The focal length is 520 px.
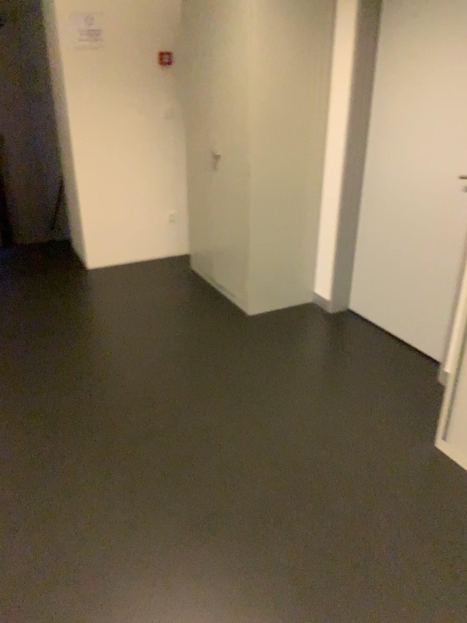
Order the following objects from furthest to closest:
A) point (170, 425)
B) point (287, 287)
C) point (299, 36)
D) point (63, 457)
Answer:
point (287, 287)
point (299, 36)
point (170, 425)
point (63, 457)

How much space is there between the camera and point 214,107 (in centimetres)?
339

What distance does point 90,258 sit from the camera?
411cm

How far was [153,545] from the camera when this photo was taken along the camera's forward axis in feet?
5.74

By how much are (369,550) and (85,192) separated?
123 inches

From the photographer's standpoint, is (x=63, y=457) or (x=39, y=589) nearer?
(x=39, y=589)

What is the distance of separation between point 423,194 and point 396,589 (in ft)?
6.25

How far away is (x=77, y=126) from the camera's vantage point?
3.72m

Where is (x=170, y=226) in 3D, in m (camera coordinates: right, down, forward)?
(-0.52, -0.65, 4.36)

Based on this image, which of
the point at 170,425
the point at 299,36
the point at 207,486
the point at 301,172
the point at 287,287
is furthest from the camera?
the point at 287,287

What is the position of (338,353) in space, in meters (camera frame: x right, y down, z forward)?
(0.60, 0.27, 2.95)

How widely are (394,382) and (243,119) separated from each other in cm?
166

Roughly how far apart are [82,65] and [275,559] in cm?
332

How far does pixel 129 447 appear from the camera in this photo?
7.20ft

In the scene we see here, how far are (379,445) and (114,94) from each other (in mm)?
2986

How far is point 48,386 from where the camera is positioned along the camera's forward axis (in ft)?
8.55

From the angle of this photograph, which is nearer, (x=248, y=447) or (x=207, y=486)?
(x=207, y=486)

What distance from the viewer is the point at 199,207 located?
3.99 metres

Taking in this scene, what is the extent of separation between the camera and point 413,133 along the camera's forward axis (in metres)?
2.73

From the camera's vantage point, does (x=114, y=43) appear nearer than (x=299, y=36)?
No

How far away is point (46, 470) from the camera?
2.07 m

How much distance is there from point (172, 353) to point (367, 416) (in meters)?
1.11

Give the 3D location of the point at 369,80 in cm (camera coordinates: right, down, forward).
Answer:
(76, -124, 291)
